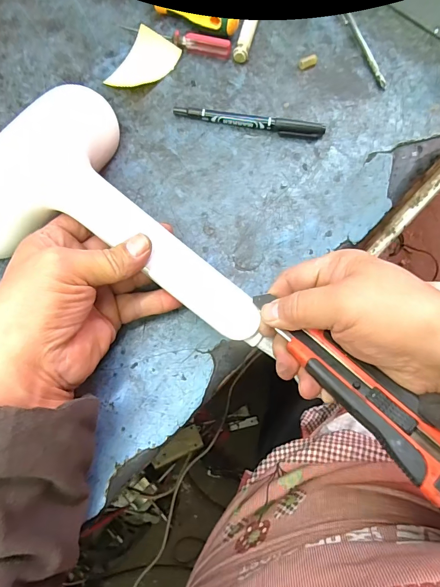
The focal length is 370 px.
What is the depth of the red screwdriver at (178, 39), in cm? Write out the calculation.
Edge pixels: (121, 28), (231, 50)
Physical size parallel to the image plane ≈ 10.8 cm
Apparent size = √((231 − 121)² + (50 − 28)²) = 112 px
Distance = focal length × physical size ÷ apparent size = 370 × 10.8 ÷ 112 = 35.7 cm
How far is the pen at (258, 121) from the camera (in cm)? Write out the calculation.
Edge pixels: (173, 112), (325, 132)
Physical size parallel to the image plane ≈ 14.0 cm
Apparent size = √((325 − 173)² + (132 − 112)²) = 153 px
Distance = focal length × physical size ÷ apparent size = 370 × 14.0 ÷ 153 = 33.9 cm
